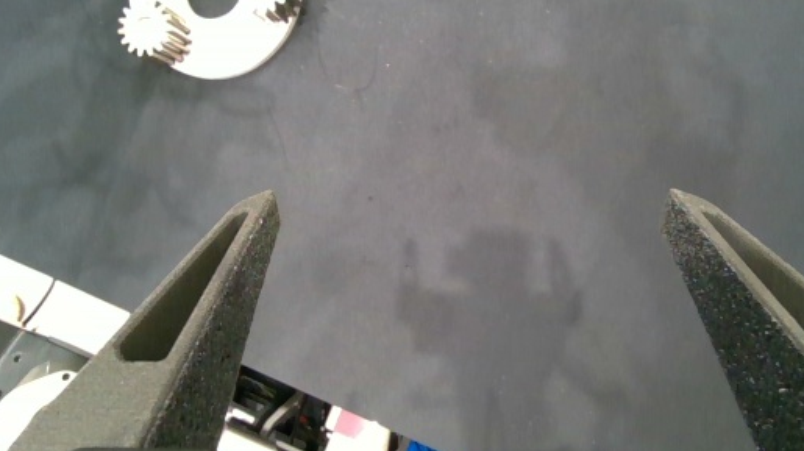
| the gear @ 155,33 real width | 5.5 cm |
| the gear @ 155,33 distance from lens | 38.4 cm |
